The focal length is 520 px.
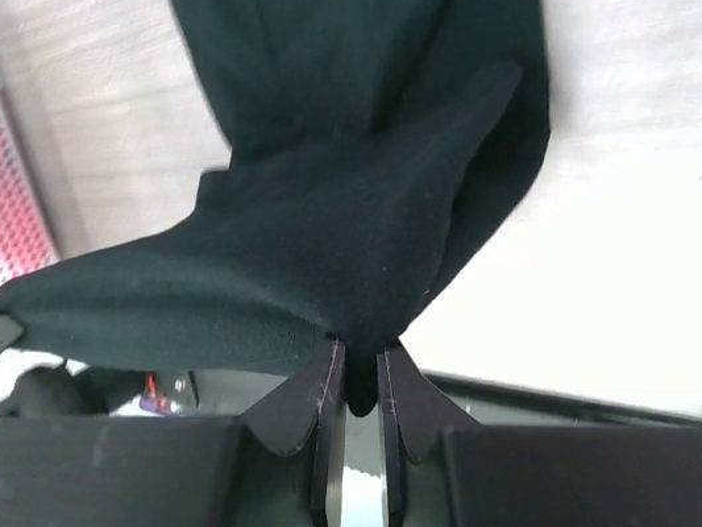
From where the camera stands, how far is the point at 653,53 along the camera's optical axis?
0.25 metres

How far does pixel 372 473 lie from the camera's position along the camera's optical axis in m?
0.47

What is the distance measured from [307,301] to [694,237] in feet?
0.76

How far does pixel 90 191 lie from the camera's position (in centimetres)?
55.3

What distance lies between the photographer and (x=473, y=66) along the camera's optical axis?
29.1 cm

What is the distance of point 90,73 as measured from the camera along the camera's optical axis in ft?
1.59

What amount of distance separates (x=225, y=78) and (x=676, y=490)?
1.317ft

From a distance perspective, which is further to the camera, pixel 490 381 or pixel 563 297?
pixel 490 381

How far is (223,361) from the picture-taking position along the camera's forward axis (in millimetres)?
194

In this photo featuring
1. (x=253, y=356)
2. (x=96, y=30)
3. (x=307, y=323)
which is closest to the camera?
(x=307, y=323)

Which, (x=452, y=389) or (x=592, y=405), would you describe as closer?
(x=592, y=405)

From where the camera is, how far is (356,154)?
313 mm

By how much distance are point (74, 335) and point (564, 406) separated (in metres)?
0.30

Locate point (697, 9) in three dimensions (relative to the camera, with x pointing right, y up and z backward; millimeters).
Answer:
(162, 118, -236)

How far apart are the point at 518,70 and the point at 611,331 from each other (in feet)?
0.54

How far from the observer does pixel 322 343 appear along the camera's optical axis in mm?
128

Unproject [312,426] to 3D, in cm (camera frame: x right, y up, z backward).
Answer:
(-0.6, -2.5, -7.8)

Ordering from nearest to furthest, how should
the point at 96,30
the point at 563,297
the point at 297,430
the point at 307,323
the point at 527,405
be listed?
the point at 297,430, the point at 307,323, the point at 563,297, the point at 527,405, the point at 96,30

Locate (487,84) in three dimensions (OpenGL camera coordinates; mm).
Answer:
(74, 96, -278)

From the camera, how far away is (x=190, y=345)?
0.20 metres

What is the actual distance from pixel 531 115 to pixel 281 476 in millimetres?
275

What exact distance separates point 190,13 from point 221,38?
0.03 m

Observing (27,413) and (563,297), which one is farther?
(27,413)
